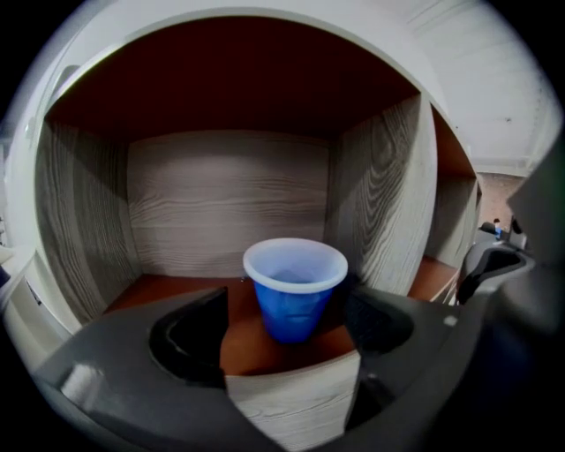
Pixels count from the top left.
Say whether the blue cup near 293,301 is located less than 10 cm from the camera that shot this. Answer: Yes.
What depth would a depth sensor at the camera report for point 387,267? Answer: 9.0 cm.
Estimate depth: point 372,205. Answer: 10.8 cm.
